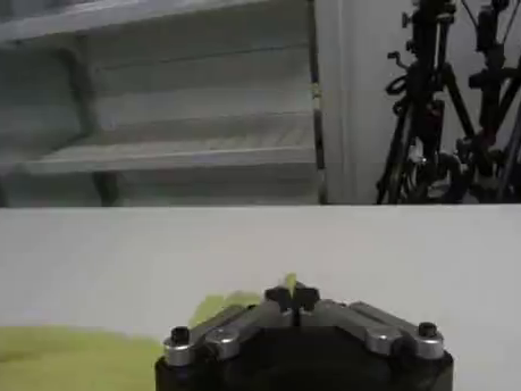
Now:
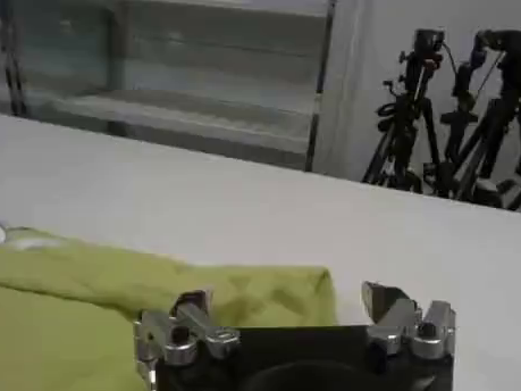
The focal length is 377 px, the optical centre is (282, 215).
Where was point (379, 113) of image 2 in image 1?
[388, 91]
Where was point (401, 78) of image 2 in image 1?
[409, 46]
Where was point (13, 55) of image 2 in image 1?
out of view
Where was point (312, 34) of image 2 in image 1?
[292, 20]
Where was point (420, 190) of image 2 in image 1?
[458, 173]
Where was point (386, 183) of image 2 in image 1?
[415, 172]
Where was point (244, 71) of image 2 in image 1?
[225, 80]
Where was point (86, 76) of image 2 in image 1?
[57, 127]
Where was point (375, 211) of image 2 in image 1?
[445, 255]
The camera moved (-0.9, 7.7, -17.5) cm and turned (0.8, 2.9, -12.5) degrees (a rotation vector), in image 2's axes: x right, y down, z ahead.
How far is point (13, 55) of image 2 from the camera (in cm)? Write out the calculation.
Match in image 1: out of view, so can't triangulate
Depth: about 113.1 cm
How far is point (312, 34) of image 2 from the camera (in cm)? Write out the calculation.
Match in image 1: (292, 20)
Lens distortion: small
With the camera's turn undone = (292, 20) rotated by (-0.8, -2.9, 12.5) degrees = (314, 32)
Parallax in x = 314 - 312 = 2 px, too small to triangulate
Depth: about 131.4 cm
